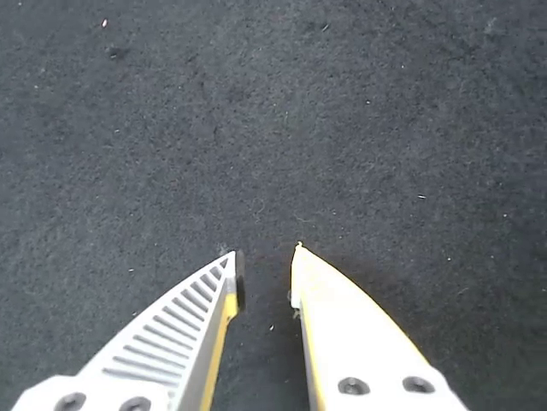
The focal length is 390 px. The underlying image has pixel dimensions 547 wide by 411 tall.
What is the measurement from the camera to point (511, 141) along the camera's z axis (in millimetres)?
154

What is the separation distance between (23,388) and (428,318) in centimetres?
15.4

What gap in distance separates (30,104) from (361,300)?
0.15m

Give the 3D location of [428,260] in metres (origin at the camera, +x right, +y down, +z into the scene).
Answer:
(0.062, 0.023, 0.148)

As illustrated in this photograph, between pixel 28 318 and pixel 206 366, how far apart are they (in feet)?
0.32

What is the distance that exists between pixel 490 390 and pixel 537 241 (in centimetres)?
5.8

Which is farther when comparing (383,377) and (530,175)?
(530,175)

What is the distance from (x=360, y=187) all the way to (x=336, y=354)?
3.26 inches

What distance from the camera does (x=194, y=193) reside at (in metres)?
0.16

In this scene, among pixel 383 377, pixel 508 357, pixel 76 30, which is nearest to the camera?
pixel 383 377

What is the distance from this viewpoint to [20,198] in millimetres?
160

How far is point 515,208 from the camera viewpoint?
0.15m

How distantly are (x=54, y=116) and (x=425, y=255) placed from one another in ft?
0.53

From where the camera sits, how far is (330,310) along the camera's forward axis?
0.324ft

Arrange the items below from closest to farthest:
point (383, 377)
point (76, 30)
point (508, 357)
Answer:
point (383, 377), point (508, 357), point (76, 30)

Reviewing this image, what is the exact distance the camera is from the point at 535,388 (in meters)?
0.14

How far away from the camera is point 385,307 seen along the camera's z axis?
0.15m

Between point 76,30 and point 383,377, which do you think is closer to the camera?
point 383,377

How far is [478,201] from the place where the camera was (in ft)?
0.49

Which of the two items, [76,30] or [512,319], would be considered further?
[76,30]

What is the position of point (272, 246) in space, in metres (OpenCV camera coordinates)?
(0.003, 0.018, 0.152)

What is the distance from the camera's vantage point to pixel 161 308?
102 millimetres

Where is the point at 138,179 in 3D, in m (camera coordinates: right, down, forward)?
(-0.051, -0.009, 0.159)
